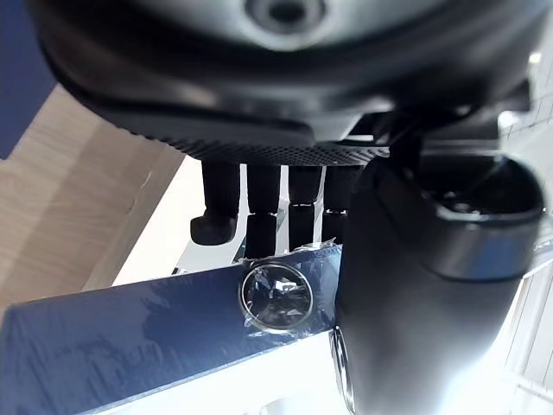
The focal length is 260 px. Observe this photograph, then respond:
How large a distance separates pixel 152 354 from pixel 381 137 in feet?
0.285

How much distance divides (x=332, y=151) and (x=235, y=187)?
69 millimetres

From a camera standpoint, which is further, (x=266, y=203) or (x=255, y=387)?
(x=266, y=203)

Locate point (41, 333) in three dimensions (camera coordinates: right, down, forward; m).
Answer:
(-0.074, 0.033, 0.076)

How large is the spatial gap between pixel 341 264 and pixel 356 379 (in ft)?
0.116

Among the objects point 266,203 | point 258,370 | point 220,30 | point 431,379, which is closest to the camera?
point 220,30

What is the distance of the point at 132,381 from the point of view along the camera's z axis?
7.4cm

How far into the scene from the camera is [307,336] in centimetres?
8.1

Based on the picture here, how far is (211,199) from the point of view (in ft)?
0.425

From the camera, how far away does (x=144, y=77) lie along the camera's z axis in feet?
0.150

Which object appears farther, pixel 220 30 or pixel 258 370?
pixel 258 370

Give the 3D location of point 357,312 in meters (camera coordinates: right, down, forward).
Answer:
(0.018, 0.024, 0.067)

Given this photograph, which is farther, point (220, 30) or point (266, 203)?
point (266, 203)

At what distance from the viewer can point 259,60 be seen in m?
0.043

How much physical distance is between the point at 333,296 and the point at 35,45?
1.724 feet

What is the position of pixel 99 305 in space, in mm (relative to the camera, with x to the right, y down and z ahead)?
(-61, 27, 84)

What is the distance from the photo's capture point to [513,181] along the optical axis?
47 mm

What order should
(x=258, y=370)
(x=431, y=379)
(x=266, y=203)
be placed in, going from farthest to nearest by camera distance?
(x=266, y=203) > (x=258, y=370) > (x=431, y=379)

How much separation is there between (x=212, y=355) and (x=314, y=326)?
0.106 ft

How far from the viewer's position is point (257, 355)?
79 mm

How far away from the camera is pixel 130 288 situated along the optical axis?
0.288 feet

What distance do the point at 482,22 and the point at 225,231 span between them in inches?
4.69

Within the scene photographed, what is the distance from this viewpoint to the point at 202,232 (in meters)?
0.129
